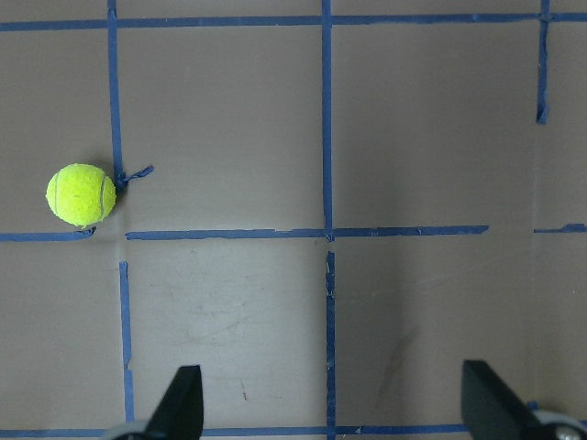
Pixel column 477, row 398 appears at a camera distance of 132 mm.
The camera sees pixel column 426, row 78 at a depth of 478 mm.
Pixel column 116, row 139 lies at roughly 483 mm from the camera.
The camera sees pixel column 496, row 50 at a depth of 476 mm.
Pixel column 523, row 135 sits 483 mm from the camera.
